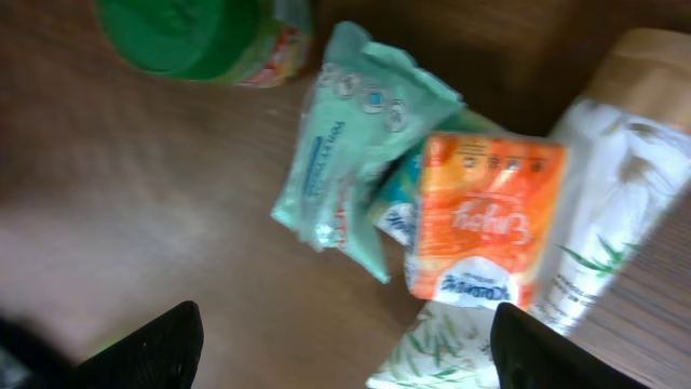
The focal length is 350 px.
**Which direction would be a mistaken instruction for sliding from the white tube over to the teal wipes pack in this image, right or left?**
right

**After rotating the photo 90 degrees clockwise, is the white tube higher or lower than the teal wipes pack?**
lower

